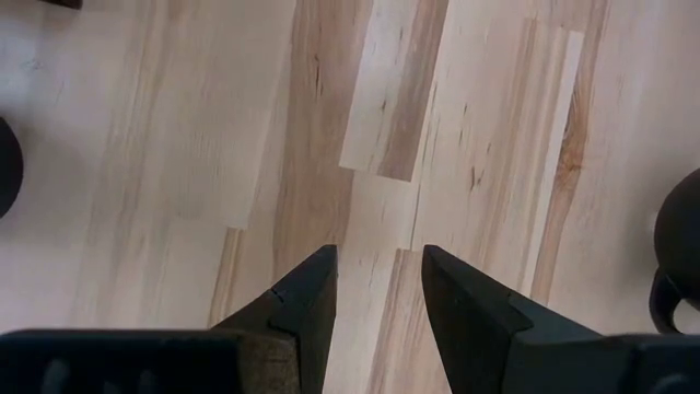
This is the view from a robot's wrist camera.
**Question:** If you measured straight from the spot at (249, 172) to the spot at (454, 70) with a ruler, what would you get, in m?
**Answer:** About 0.136 m

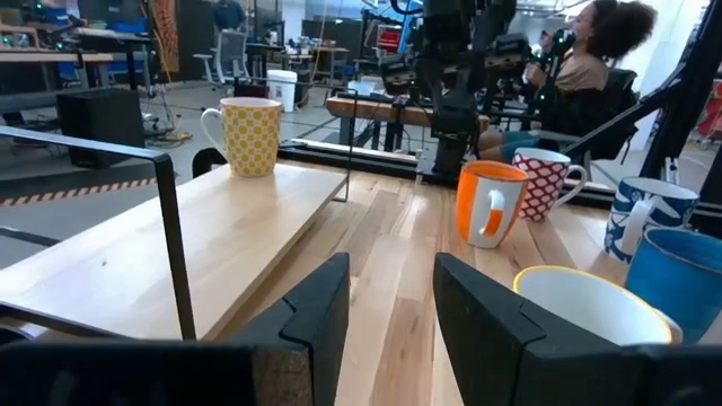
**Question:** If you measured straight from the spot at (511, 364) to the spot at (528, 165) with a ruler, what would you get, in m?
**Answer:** About 0.564 m

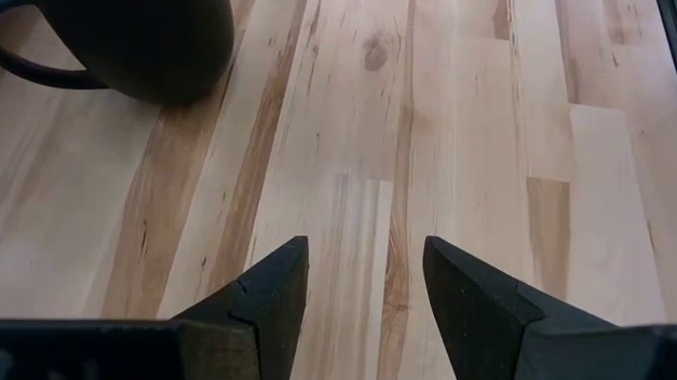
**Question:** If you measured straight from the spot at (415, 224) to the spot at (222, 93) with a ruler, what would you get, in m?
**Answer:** About 0.172 m

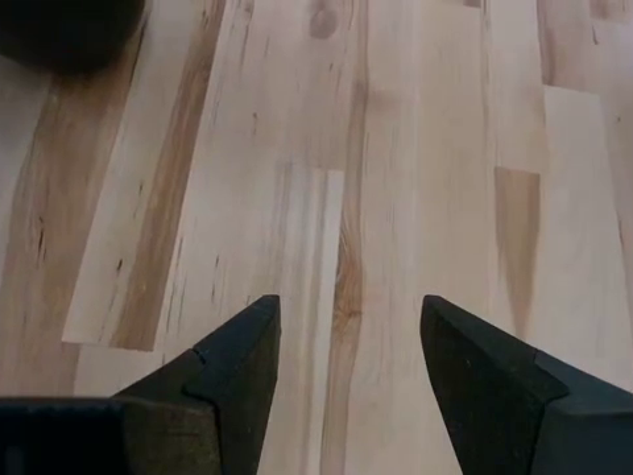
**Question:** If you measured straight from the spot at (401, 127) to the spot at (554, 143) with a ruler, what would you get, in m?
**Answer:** About 0.105 m

